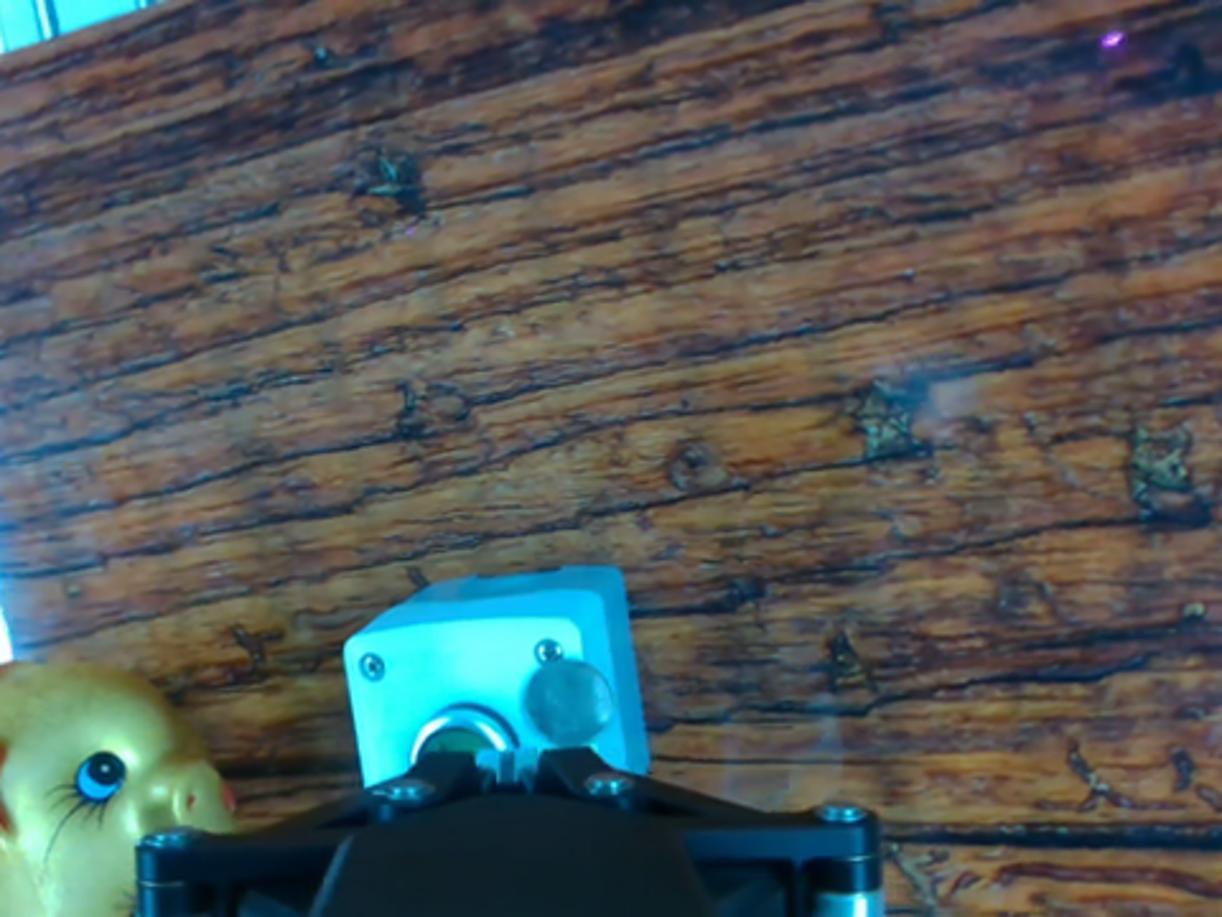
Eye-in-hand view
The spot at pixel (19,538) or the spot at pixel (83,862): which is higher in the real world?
spot at pixel (83,862)
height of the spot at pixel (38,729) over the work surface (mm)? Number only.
81
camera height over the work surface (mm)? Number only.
370
